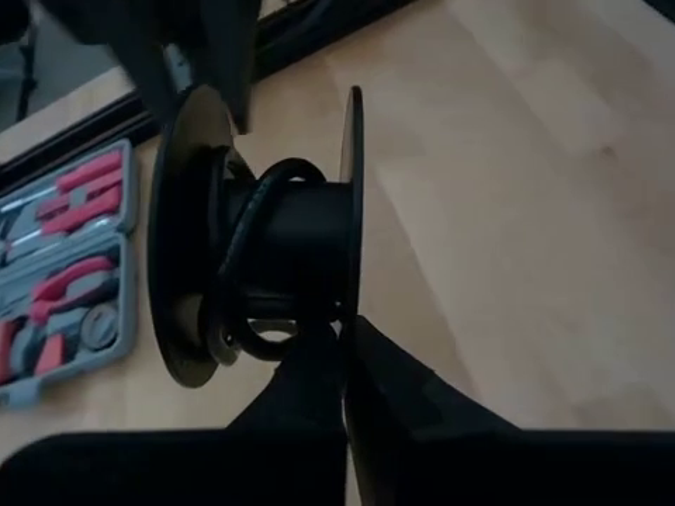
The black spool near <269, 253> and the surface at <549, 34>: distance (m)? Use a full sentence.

The straight-line distance between the black spool near <269, 253> and the surface at <549, 34> is 0.394 m.

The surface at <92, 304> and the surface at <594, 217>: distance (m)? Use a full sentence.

The straight-line distance between the surface at <92, 304> and the surface at <594, 217> is 0.407 m.

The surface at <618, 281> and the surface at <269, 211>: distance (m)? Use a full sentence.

The straight-line distance between the surface at <618, 281> and the surface at <269, 211> is 0.263 m.

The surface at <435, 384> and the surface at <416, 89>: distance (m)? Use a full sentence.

The straight-line distance between the surface at <435, 384> and the surface at <416, 89> is 0.387 m.

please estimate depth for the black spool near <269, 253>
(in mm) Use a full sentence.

The black spool near <269, 253> has a depth from the camera of 108 mm.

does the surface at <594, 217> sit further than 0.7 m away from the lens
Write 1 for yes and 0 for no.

0

